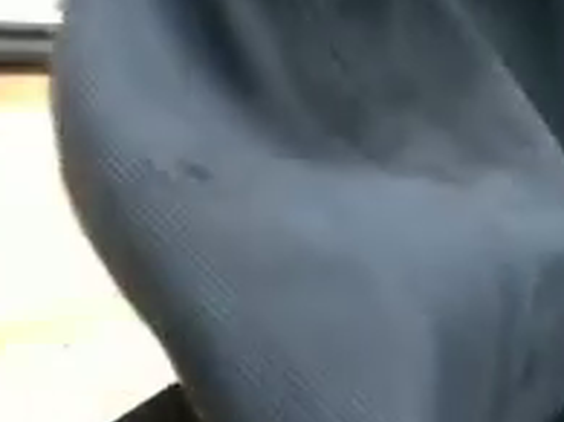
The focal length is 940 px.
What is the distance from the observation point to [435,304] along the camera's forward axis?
0.094 metres

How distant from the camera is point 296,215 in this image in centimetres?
9.3

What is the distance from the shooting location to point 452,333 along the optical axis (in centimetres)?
9.5

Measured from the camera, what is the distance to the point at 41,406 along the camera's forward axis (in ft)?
1.308

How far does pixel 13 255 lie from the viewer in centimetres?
42.9

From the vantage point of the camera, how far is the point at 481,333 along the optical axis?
3.86 inches

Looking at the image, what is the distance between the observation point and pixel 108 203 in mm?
89

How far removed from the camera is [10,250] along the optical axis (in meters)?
0.429

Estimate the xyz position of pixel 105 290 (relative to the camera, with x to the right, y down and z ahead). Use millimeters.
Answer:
(-84, 39, 455)

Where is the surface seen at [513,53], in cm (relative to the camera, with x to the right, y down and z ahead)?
(3.0, -2.0, 12.2)

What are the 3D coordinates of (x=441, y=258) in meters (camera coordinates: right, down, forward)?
(0.017, 0.005, 0.097)

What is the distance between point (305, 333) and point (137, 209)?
1.9cm

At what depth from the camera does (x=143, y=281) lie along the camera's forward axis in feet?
0.290
